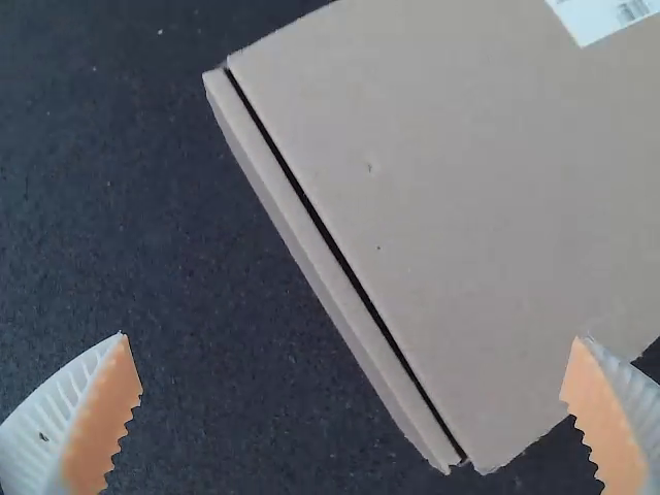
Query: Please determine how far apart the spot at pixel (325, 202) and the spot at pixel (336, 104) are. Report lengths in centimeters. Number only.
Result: 2.6
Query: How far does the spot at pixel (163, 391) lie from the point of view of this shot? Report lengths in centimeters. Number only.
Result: 22.1
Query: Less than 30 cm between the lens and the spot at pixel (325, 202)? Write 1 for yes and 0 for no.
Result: 1
